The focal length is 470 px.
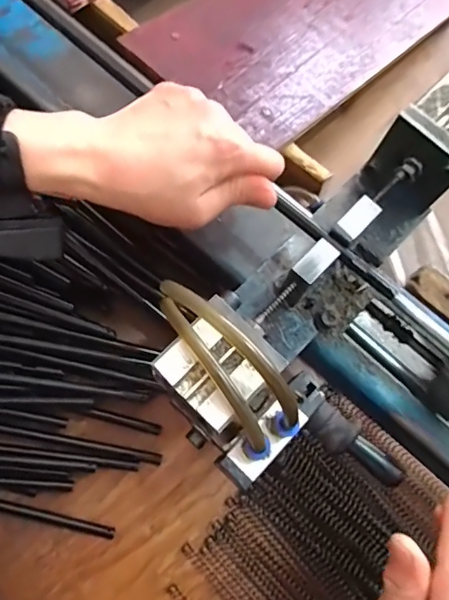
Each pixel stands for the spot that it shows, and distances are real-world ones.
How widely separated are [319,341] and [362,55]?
0.29 m

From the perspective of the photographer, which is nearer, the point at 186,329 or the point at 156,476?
the point at 186,329

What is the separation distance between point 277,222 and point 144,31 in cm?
20.9

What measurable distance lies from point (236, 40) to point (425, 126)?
20.9 centimetres

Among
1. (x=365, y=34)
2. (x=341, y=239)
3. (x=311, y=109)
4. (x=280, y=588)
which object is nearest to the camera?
(x=341, y=239)

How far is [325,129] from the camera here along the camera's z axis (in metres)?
0.50

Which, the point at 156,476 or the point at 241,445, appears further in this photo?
the point at 156,476

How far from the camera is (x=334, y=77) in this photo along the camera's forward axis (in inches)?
17.32

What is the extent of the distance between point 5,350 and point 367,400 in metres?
0.28

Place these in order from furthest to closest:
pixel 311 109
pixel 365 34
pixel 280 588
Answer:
1. pixel 365 34
2. pixel 311 109
3. pixel 280 588

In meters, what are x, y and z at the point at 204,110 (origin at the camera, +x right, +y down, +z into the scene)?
(-0.012, -0.109, 0.281)

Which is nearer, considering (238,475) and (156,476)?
(238,475)

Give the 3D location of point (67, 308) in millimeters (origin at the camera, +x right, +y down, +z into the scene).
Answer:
(-128, 8, 380)

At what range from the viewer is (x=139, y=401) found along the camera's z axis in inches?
15.50

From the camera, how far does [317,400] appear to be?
0.945 feet

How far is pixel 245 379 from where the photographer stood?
0.25 m

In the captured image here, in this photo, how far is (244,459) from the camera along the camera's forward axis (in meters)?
0.27

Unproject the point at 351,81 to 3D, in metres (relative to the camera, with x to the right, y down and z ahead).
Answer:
(0.114, -0.195, 0.446)

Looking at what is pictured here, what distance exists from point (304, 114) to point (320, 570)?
0.37m

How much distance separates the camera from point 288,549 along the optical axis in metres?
0.36

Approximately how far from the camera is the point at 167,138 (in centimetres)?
26.6

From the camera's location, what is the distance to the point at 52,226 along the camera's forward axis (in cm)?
28.5

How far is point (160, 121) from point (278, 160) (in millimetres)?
76
